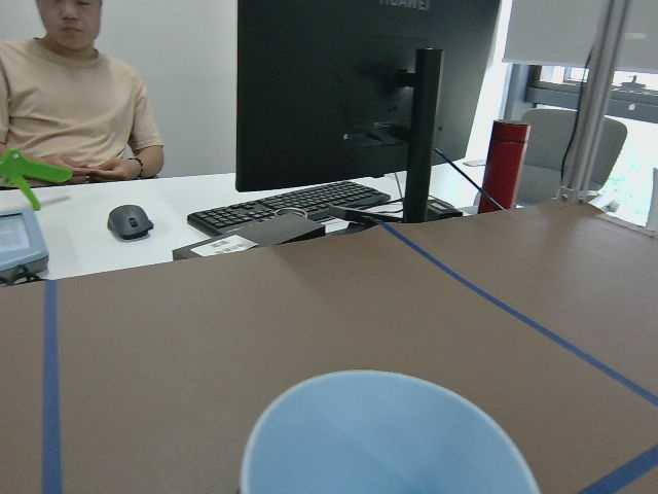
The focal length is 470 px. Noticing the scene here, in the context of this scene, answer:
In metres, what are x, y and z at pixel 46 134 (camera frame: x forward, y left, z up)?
(1.353, 0.808, 0.317)

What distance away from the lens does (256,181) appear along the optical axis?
2.194ft

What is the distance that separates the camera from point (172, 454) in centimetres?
28.8

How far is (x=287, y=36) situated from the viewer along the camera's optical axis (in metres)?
0.608

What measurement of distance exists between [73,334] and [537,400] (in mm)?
370

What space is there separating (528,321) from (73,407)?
390 mm

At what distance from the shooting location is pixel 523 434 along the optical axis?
31.9cm

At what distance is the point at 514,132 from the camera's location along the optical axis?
2.664 feet

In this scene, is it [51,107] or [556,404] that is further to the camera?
[51,107]

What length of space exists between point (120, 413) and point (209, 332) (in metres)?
0.104

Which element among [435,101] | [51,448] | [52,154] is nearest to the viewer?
[51,448]

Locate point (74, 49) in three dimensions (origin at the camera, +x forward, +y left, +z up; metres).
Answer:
(1.403, 0.756, 0.579)

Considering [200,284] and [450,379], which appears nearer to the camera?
[450,379]

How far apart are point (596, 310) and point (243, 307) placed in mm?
355

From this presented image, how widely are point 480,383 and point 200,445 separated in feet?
0.688

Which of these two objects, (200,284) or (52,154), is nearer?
(200,284)

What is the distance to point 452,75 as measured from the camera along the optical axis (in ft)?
2.728

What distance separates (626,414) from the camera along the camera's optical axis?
1.126 ft

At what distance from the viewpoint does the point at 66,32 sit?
53.50 inches

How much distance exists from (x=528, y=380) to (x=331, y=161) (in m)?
0.456

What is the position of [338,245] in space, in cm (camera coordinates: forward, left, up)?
(59.3, -1.2, 0.0)

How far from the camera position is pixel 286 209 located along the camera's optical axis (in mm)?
880

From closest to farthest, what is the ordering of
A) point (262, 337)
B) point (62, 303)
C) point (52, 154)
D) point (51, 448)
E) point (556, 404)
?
point (51, 448)
point (556, 404)
point (262, 337)
point (62, 303)
point (52, 154)
